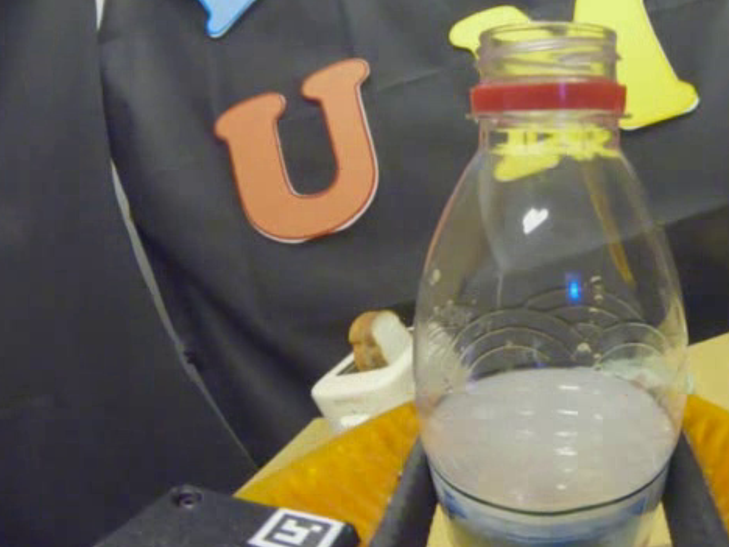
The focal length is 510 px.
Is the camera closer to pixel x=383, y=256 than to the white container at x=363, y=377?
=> no
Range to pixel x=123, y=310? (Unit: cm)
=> 87.7 centimetres
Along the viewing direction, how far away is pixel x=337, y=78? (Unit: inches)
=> 31.7 inches
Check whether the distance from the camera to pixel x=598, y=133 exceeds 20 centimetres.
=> no
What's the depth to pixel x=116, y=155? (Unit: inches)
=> 37.0 inches
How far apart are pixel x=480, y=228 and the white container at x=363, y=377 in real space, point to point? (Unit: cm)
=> 48.2 centimetres
